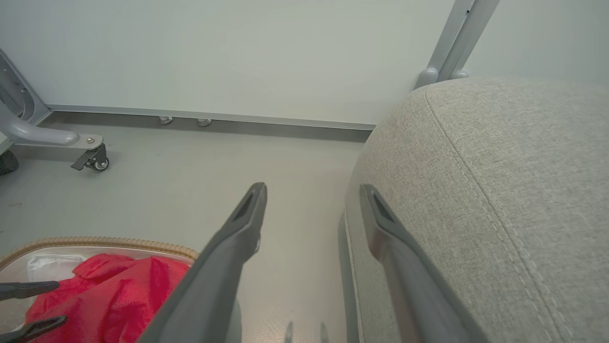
What is the true 3D distance from pixel (207, 142) to pixel (377, 51)? Answer: approx. 47.6cm
What's the depth of pixel (57, 67) in this frame? Answer: approx. 50.3cm
Is the gap between the camera and pixel (435, 29) smaller than 20cm? Write 1 for yes and 0 for no. Answer: 0
How far does the camera sit from pixel (330, 241)? Answer: approx. 47.0cm
How far away does pixel (316, 45) sit from the point where this was shot? Answer: approx. 46.6cm
Relative to the camera, is pixel (413, 129) nearer than pixel (207, 142)? Write 1 for yes and 0 for no. Answer: 1
